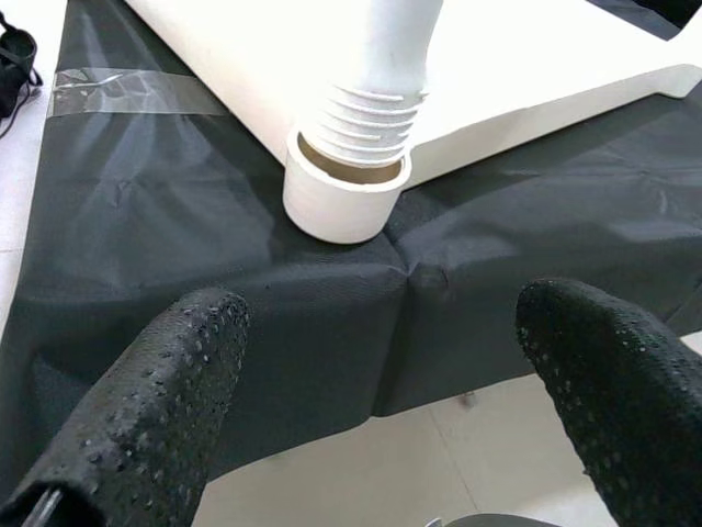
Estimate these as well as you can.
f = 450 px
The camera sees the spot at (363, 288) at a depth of 7.9 inches.
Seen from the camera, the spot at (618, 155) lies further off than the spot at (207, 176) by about 4.2 inches.
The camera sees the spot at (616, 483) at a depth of 2.7 inches.
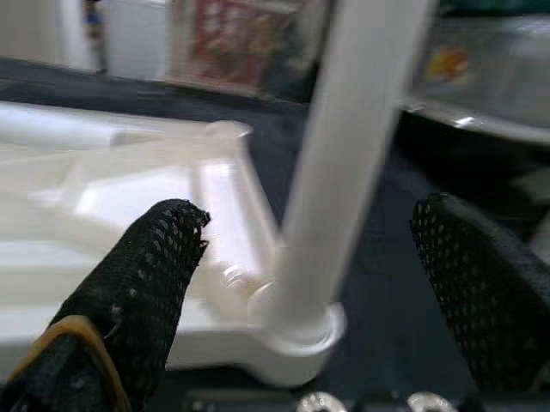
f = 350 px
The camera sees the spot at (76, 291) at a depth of 2.4 inches.
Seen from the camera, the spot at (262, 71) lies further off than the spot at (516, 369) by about 29.2 inches.
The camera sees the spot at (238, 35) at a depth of 30.1 inches.
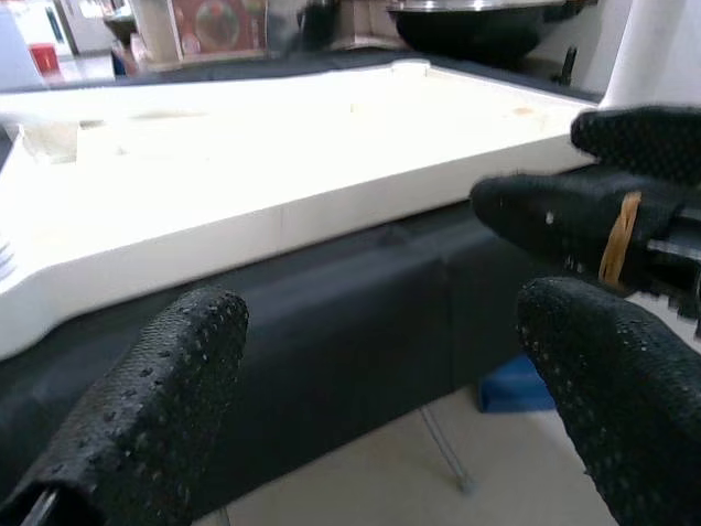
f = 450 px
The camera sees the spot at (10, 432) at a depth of 7.7 inches.
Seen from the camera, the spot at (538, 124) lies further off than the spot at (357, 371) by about 8.7 inches.
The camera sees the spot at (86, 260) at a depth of 9.4 inches.
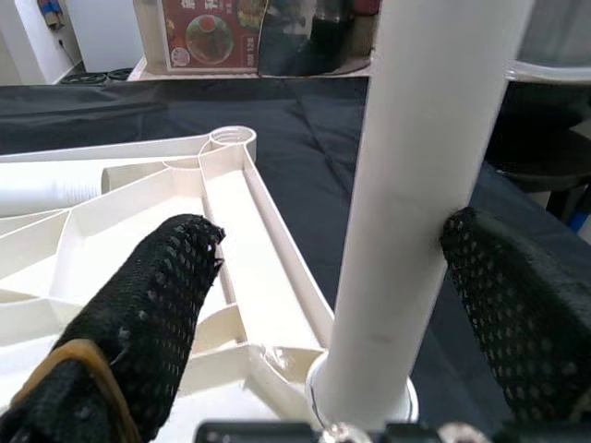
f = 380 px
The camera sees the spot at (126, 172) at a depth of 14.2 inches.
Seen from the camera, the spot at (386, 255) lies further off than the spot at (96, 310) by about 1.6 inches.
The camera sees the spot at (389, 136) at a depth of 3.6 inches.
